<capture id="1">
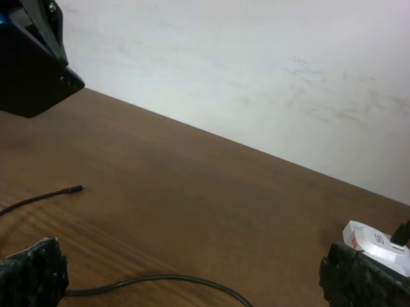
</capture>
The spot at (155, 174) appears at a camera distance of 450 mm.
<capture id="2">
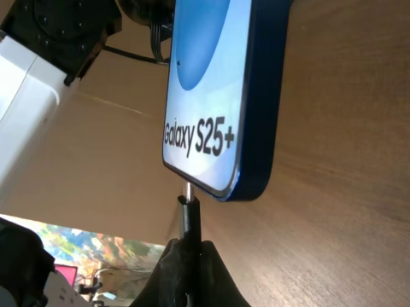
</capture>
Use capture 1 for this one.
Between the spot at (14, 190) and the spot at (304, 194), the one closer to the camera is the spot at (14, 190).
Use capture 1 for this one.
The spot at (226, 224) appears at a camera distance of 387 mm.
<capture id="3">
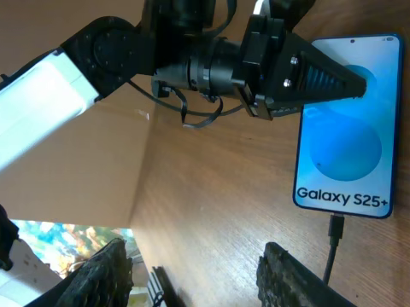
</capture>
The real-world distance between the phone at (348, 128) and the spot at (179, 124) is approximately 468 mm.
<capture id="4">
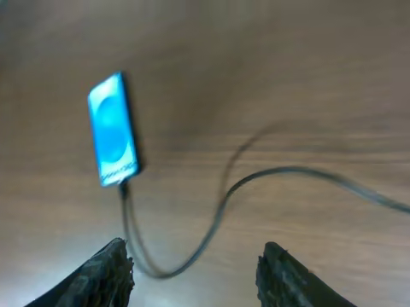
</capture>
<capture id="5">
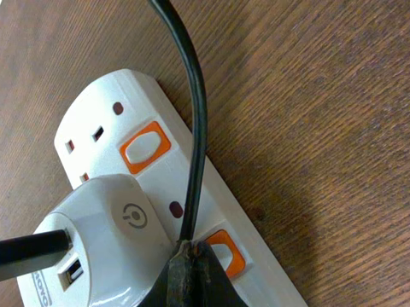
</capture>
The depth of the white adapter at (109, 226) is 85 mm.
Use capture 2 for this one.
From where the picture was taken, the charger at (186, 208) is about 93 mm away.
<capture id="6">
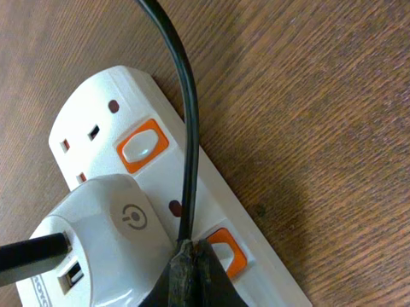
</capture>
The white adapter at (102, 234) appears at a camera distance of 83 mm.
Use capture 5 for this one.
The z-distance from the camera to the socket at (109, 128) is 132 mm.
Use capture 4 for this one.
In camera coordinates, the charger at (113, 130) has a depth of 400 mm.
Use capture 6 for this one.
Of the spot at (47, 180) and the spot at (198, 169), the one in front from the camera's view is the spot at (198, 169).
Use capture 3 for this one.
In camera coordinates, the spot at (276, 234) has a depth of 335 mm.
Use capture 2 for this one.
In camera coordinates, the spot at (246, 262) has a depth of 483 mm.
